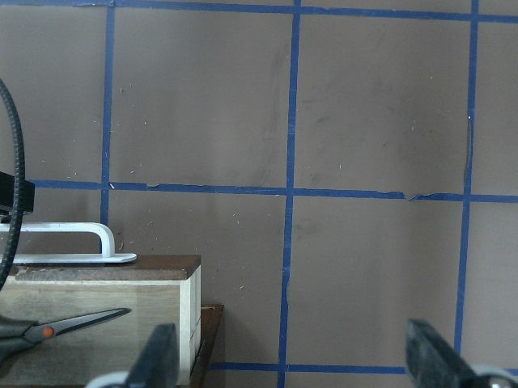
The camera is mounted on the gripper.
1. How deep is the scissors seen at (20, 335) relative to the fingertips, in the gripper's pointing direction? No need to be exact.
15 centimeters
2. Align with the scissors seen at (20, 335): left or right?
left
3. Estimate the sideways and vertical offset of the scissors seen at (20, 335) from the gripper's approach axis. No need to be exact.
22 centimeters to the left, 8 centimeters down
